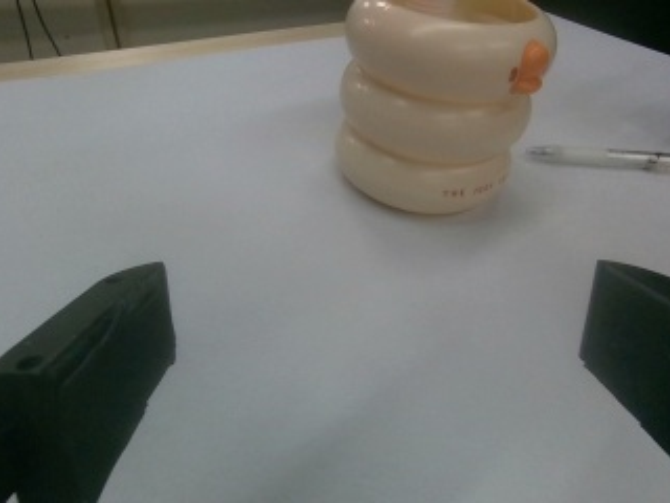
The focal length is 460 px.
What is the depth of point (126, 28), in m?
1.341
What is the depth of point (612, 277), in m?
0.090
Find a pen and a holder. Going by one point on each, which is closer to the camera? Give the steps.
Pen: pixel (633, 160), depth ≈ 31.4 cm
Holder: pixel (432, 103), depth ≈ 21.0 cm
Compare the depths: 21.0 < 31.4
Closer to the camera: holder
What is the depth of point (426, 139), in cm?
21.7
